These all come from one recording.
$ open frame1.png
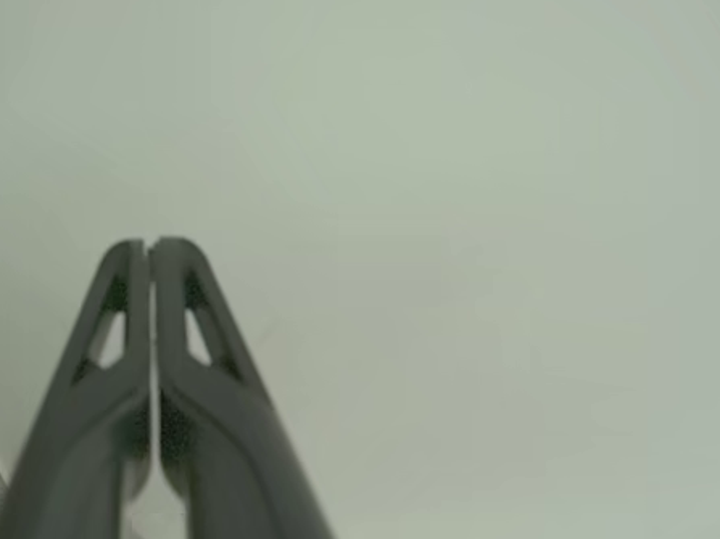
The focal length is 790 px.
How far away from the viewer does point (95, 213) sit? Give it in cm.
71.9 centimetres
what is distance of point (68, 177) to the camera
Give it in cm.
68.9 centimetres
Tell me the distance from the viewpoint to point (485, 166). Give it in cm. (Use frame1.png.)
74.2 centimetres
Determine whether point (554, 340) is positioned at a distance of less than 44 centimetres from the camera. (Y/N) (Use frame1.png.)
N
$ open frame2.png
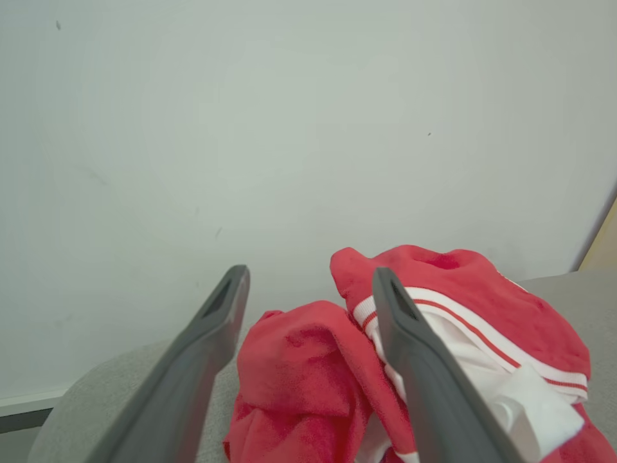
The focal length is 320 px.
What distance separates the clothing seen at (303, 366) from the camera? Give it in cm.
14.3 centimetres
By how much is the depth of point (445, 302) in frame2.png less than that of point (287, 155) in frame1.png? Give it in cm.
54.7 centimetres
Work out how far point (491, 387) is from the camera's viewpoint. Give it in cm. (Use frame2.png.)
12.7 centimetres
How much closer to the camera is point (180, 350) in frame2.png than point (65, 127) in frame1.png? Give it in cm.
58.4 centimetres
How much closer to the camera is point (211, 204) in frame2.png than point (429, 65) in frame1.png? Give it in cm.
19.4 centimetres
